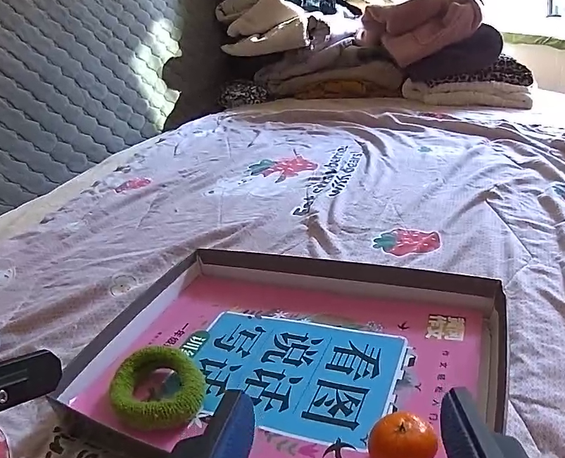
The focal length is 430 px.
Input: Depth ordering question: point <410, 26> in front of point <563, 178> relative to the camera? Return a boolean.
Output: false
Input: How far away does point <343, 84> sit from the point where this was shot (inches)? Round it.
Output: 50 inches
Input: Find the depth of point <350, 293>. [inches] Round it.
Output: 15 inches
Input: How much distance separates the camera from point <562, 348> (inches)? Round it.
Output: 11 inches
Input: I'm wondering how far point <410, 26> is from point <563, 178>. [inches] Round it.
Output: 31 inches
Input: Is the distance from the camera to point <308, 55> smaller than the distance from the camera to point <163, 189>? Return a boolean.
Output: false
Input: dist point <308, 55> to point <562, 348> (inches)? Round it.
Output: 47 inches
Input: Could you tell me how far apart point <343, 84> and point <350, 293> really are (inches)? Round it.
Output: 40 inches
